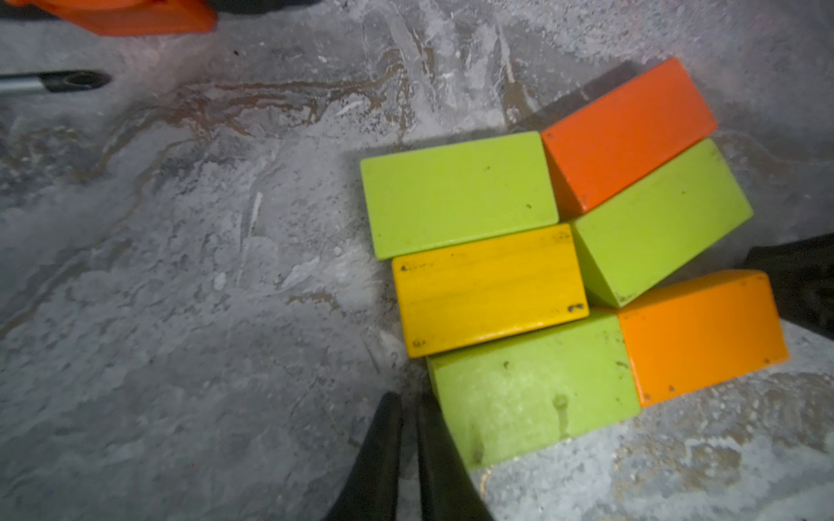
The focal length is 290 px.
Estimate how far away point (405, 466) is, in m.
0.089
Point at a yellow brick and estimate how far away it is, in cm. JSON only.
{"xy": [479, 291], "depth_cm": 8.6}
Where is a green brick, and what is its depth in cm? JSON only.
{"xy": [667, 218], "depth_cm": 9.3}
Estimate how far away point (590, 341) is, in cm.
8.5
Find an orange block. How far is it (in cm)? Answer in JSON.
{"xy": [618, 138], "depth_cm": 9.5}
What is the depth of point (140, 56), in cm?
9.4
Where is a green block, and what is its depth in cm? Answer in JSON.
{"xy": [453, 194], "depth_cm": 8.8}
